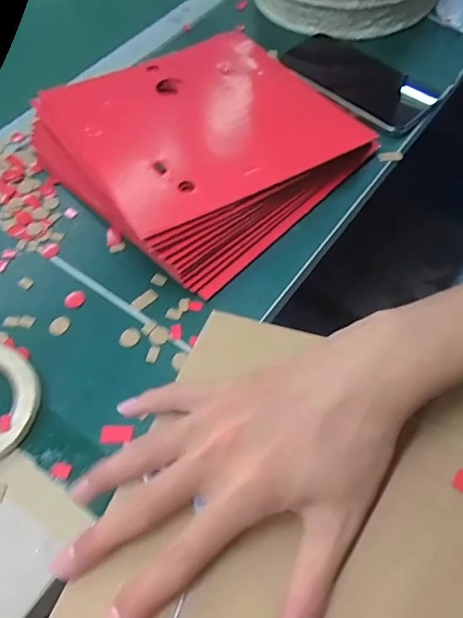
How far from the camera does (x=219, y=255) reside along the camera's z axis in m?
0.36

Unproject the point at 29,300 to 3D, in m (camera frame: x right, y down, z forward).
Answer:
(-0.155, -0.007, 0.365)

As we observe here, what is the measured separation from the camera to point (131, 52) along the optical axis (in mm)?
598

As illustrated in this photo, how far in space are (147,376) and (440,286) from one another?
0.90 meters

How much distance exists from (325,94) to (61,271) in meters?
0.30

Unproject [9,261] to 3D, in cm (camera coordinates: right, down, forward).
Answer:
(-18.1, -3.9, 38.7)

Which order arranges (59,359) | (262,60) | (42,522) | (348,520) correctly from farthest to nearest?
(262,60)
(59,359)
(42,522)
(348,520)

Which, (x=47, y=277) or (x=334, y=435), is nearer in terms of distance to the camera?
(x=334, y=435)

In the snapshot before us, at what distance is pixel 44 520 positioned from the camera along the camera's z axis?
28.1 cm

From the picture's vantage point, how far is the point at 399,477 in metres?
0.23

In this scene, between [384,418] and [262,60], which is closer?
[384,418]

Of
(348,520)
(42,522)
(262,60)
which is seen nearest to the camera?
(348,520)

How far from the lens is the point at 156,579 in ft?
0.65

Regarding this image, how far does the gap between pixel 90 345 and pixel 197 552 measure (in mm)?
186

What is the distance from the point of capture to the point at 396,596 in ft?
0.66

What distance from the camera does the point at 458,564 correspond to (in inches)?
7.98

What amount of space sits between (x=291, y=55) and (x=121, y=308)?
0.42 meters

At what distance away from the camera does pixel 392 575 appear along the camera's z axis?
20.4cm

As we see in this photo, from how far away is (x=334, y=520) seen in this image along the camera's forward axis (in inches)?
7.72

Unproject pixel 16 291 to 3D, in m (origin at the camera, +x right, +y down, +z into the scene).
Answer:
(-0.168, -0.013, 0.370)

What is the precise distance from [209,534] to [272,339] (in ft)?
0.38

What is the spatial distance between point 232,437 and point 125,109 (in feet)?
1.11
